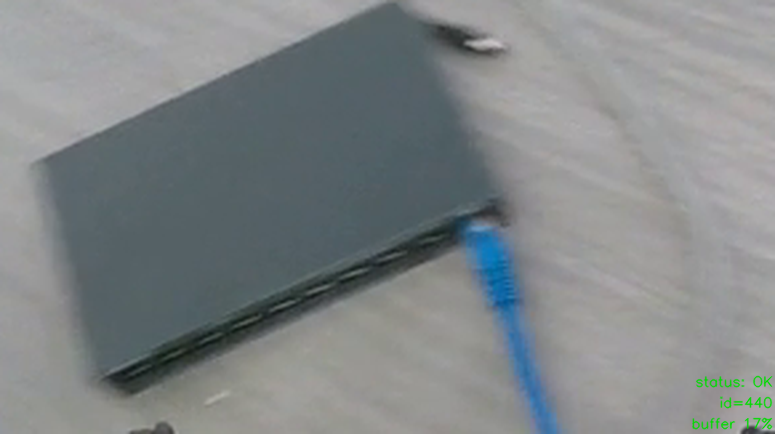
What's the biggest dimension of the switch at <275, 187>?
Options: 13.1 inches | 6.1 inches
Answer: 6.1 inches
